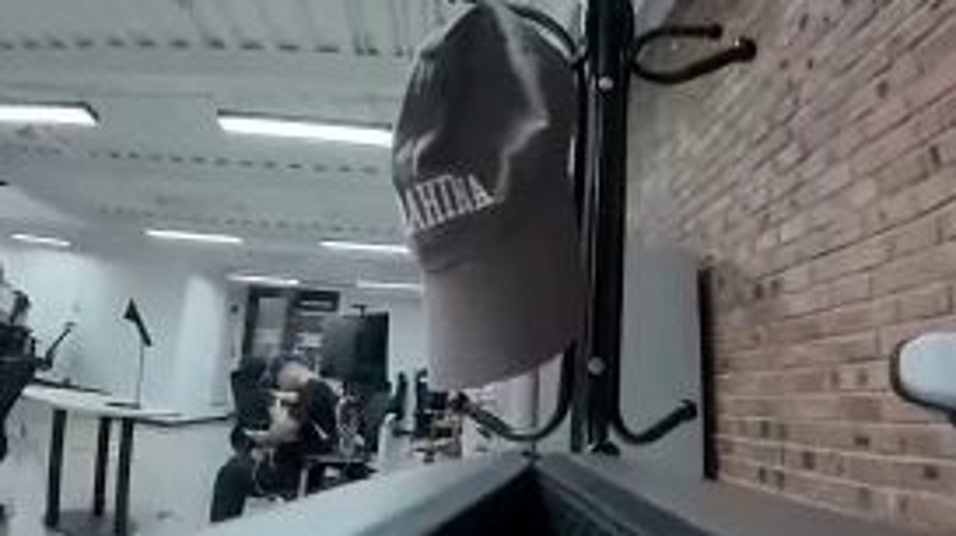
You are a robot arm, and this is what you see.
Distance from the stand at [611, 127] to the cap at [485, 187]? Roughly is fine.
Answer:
18 cm
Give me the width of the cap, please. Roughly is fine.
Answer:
12 cm
